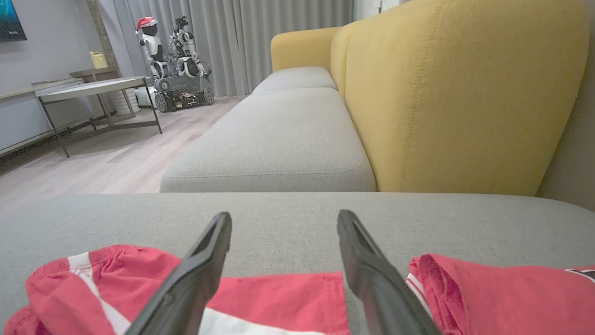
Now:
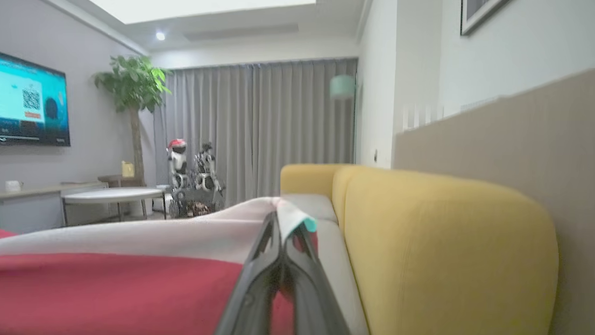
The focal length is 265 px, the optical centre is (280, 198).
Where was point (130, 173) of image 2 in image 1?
[103, 64]
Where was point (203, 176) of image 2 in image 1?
[184, 61]
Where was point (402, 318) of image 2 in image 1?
[410, 141]
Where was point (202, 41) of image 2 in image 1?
out of view
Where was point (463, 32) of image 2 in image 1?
out of view
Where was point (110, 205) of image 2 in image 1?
[90, 100]
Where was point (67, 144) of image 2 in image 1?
[22, 37]
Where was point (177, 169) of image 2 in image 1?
[153, 55]
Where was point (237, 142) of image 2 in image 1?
[216, 13]
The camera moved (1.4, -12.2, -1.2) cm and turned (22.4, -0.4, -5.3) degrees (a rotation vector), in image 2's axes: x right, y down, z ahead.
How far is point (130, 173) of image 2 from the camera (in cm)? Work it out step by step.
Match in image 1: (103, 64)
Lens distortion: small
With the camera's turn undone = (103, 64) rotated by (-22.4, 0.4, 5.3) degrees = (133, 164)
Parallax in y = 164 - 173 = -9 px, too small to triangulate
Estimated depth ≈ 310.0 cm
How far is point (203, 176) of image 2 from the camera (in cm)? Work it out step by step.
Match in image 1: (184, 61)
Lens distortion: small
With the camera's turn undone = (184, 61) rotated by (-22.4, 0.4, 5.3) degrees = (204, 168)
Parallax in y = 168 - 176 = -8 px, too small to triangulate
Estimated depth ≈ 361.5 cm
